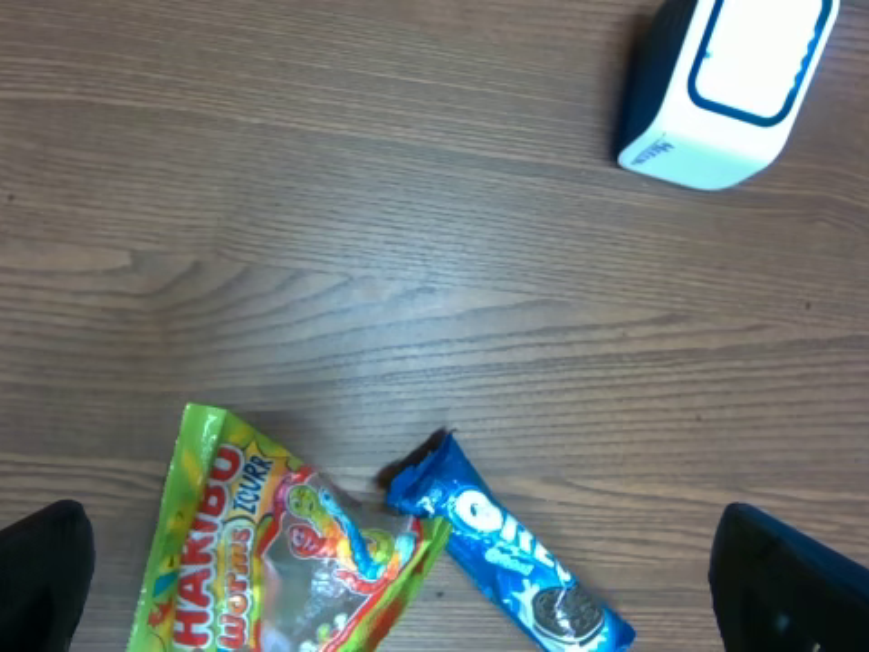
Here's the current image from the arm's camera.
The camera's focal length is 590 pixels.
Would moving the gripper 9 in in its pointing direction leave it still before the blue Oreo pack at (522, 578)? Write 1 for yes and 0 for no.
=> 0
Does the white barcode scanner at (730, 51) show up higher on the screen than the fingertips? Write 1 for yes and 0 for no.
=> 1
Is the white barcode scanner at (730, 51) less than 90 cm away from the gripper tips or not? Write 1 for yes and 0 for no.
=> 1
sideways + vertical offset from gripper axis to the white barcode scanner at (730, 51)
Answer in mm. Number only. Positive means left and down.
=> -198, -68
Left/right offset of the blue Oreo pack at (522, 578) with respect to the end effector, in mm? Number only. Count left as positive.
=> -77
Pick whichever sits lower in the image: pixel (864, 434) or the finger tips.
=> the finger tips
